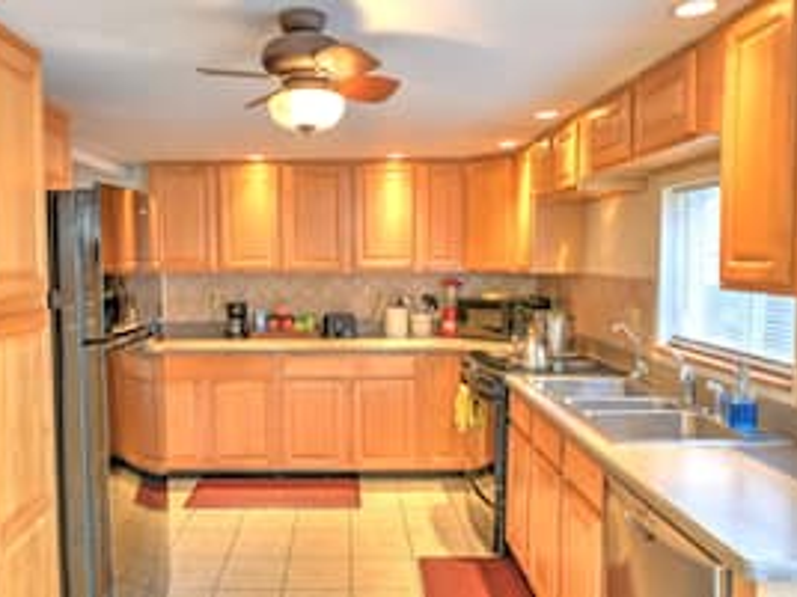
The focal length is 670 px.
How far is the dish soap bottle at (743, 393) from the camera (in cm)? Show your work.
Edge pixels: (741, 363), (741, 431)
Real size: about 22.6 cm
Size in pixels = 431 - 363 = 68 px
Distance = focal length * real size / size in pixels = 670 * 22.6 / 68 = 222.7 cm
